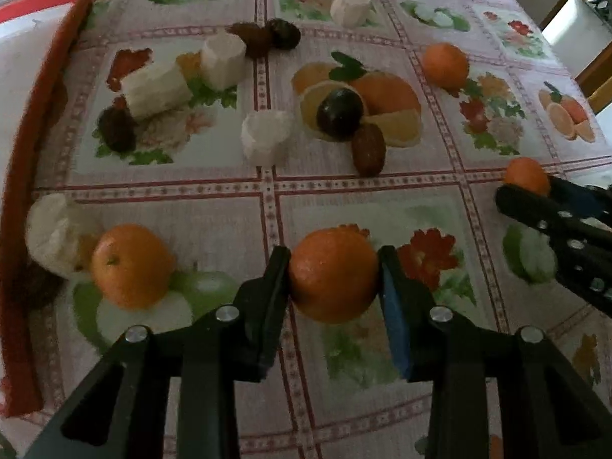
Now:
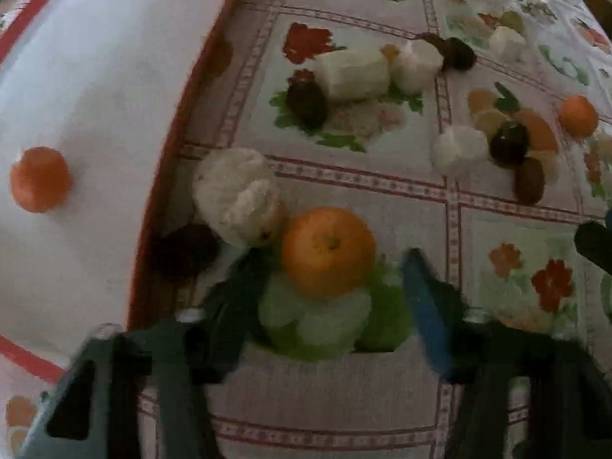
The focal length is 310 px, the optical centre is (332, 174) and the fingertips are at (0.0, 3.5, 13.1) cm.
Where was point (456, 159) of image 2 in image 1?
[253, 148]
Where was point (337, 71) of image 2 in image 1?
[131, 92]
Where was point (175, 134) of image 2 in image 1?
[12, 190]
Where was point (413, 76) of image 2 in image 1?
[213, 73]
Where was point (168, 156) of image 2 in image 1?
[9, 210]
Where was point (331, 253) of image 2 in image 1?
[112, 271]
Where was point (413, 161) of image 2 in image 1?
[223, 159]
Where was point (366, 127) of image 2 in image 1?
[174, 136]
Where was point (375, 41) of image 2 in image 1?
[189, 47]
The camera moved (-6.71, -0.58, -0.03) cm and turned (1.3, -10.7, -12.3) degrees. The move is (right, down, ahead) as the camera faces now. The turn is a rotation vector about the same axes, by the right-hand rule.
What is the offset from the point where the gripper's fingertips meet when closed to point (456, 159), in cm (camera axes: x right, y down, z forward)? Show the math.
In image 1: (253, 148)
Lens distortion: small
Corrected for the turn = (253, 148) rotated by (-1.3, 10.7, 12.3) degrees = (319, 146)
Disparity in x = 319 - 456 = -137 px
Pixels from centre = 319 - 332 = -13 px
Depth = (focal length * move right - pixels from centre * move ahead) / disparity = (310 * (-6.71) - (-13) * (-0.03)) / (-137) = (-2080.1 - 0.39) / (-137) = -2080.49 / (-137) = 15.2 cm
Right of the camera ~ 6.5 cm
Down from the camera ~ -0.8 cm
From the fingertips = (right, down, depth) - fingertips = (6.5, -0.8, 15.2) - (0.0, 3.5, 13.1) = (6.5, -4.3, 2.1) cm
Between the fingers? no
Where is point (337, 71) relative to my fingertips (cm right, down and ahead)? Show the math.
In image 1: (131, 92)
Lens distortion: too large to triangulate
Depth ~ 14.5 cm
Right of the camera ~ 0.3 cm
Down from the camera ~ -5.0 cm
From the fingertips = (right, down, depth) - fingertips = (0.3, -5.0, 14.5) - (0.0, 3.5, 13.1) = (0.3, -8.5, 1.4) cm
Between the fingers? no
